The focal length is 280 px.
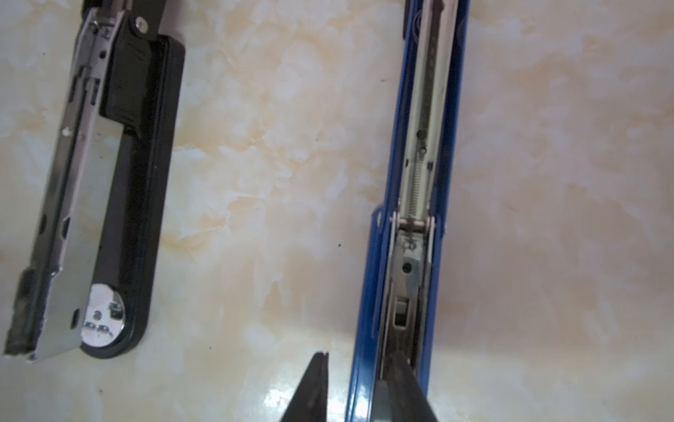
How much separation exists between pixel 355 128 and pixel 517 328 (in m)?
0.113

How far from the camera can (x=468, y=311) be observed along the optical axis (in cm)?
12.4

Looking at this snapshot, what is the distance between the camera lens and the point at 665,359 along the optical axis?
0.110 metres

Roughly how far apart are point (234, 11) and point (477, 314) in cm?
18.3

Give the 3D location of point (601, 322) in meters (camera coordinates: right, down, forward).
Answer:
(0.116, 0.046, 0.114)

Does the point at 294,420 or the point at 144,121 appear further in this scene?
the point at 144,121

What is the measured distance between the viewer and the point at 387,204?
11.3 cm

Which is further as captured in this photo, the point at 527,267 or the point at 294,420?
the point at 527,267

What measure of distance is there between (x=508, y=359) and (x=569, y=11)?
0.493 ft

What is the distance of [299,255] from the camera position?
0.454 feet

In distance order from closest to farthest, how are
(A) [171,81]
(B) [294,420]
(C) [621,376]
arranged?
(B) [294,420] → (C) [621,376] → (A) [171,81]

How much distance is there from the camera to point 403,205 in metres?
0.106

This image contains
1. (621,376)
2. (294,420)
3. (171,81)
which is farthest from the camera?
(171,81)

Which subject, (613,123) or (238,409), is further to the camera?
(238,409)

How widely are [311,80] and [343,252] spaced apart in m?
0.081

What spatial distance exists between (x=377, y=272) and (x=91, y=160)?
12.9 centimetres

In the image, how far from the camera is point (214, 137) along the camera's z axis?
148 millimetres

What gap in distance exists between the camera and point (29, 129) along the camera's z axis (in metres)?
0.167

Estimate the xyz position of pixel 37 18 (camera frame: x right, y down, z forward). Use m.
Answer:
(-0.166, -0.101, 0.168)

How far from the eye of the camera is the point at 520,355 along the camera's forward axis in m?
0.120

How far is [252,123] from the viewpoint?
5.68 inches

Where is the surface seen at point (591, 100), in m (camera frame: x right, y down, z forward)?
(0.114, -0.047, 0.117)

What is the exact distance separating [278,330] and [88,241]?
90 mm
